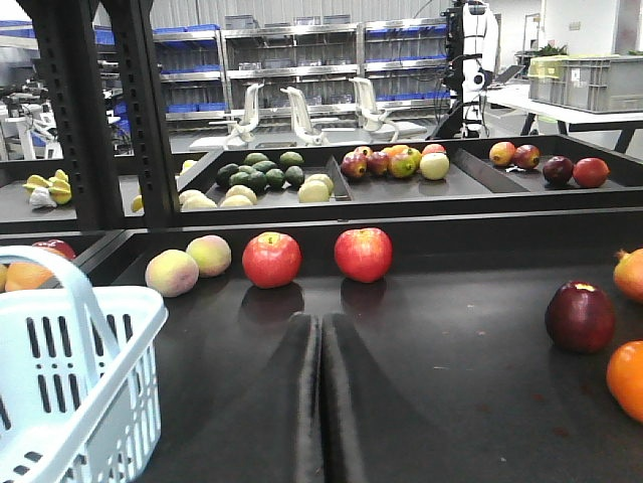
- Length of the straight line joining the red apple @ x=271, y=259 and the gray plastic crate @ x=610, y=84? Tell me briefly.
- Around 184.5 cm, point to point.
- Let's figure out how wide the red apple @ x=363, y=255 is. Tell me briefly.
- roughly 9.5 cm
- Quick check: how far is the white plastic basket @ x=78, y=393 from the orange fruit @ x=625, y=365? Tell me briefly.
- Estimated: 55.3 cm.
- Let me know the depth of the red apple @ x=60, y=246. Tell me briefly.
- 91.3 cm or so.
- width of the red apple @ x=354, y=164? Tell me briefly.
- The red apple @ x=354, y=164: about 7.7 cm.
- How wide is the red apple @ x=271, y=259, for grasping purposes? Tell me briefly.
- About 9.5 cm, judging by the image.
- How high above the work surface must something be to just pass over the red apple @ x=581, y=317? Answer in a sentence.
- Its top is 8.3 cm up.
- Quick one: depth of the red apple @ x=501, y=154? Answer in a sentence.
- It's roughly 152.6 cm from the lens.
